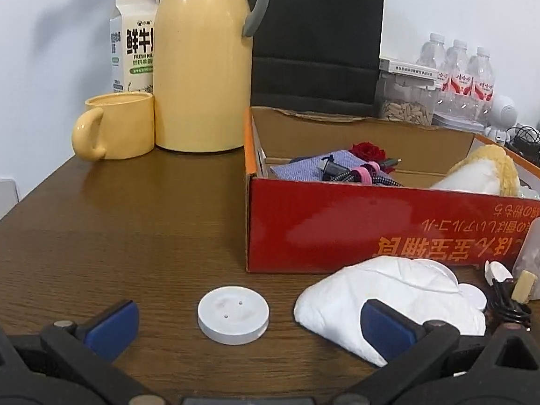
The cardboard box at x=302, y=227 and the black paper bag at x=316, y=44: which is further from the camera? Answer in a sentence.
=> The black paper bag is further.
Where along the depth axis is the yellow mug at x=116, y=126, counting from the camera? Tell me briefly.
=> 16.1 inches.
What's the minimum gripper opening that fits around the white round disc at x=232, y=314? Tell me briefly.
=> roughly 1.6 inches
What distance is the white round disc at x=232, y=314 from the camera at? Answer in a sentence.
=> The depth is 7.5 inches.
